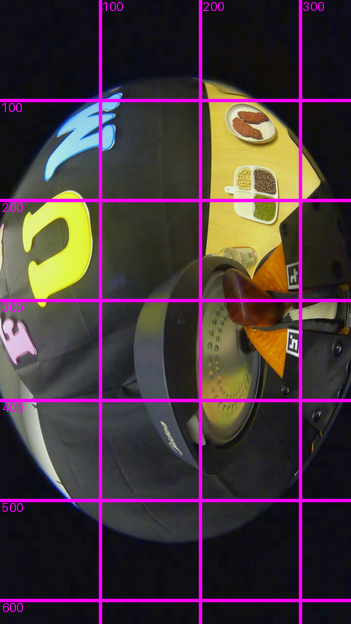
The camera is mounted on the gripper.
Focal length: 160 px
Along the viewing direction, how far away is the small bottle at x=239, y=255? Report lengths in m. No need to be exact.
0.29 meters

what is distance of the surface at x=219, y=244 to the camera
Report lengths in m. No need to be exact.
0.47 meters

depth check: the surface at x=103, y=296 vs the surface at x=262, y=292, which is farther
the surface at x=103, y=296

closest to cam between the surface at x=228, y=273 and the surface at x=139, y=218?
the surface at x=228, y=273

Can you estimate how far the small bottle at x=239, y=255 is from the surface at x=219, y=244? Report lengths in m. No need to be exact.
0.20 meters

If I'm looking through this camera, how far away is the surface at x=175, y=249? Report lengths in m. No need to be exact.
0.49 meters

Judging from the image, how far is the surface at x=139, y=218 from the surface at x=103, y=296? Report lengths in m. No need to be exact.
0.27 meters

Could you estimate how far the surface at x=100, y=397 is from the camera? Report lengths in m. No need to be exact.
0.49 meters

